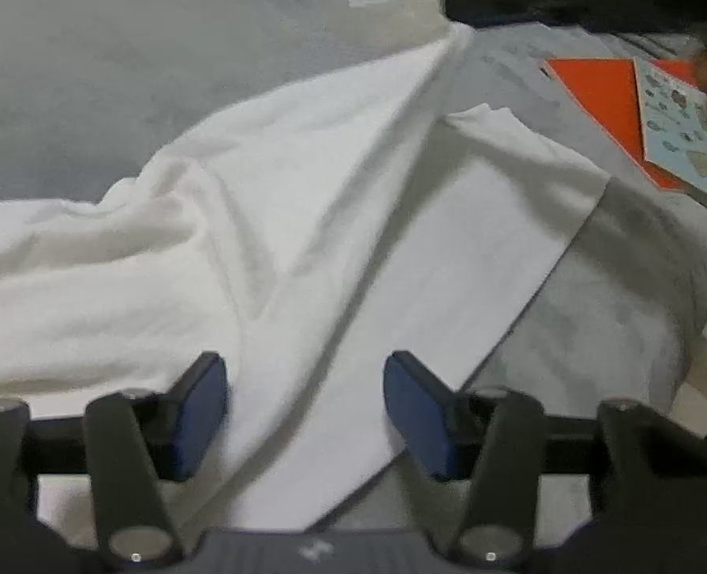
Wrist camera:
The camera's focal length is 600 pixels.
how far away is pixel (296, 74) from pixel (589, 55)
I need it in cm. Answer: I'd say 35.3cm.
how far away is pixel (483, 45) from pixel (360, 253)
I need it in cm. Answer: I'd say 32.1cm.
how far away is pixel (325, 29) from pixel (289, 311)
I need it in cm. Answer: I'd say 27.4cm.
